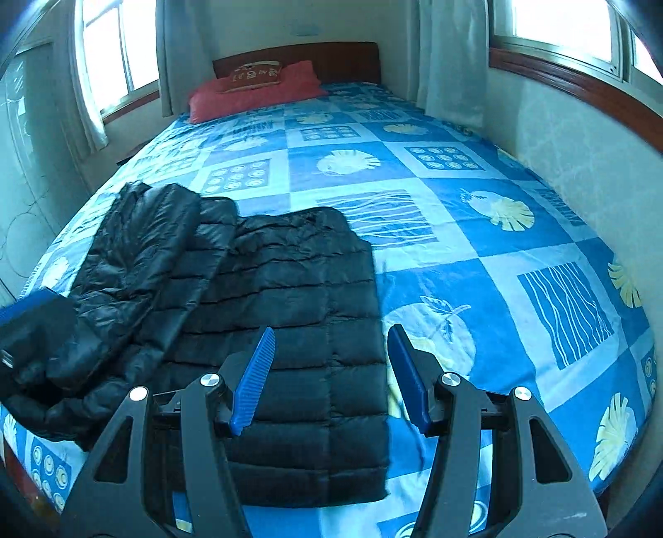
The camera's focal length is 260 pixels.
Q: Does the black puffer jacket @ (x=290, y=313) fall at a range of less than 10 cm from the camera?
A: Nope
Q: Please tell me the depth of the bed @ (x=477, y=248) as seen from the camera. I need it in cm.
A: 31.5 cm
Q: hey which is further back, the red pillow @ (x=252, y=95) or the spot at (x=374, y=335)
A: The red pillow @ (x=252, y=95)
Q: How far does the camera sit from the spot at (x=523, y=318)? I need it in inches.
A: 9.2 in
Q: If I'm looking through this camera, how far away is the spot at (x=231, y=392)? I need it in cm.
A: 7.0 cm
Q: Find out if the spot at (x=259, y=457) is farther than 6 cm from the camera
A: Yep
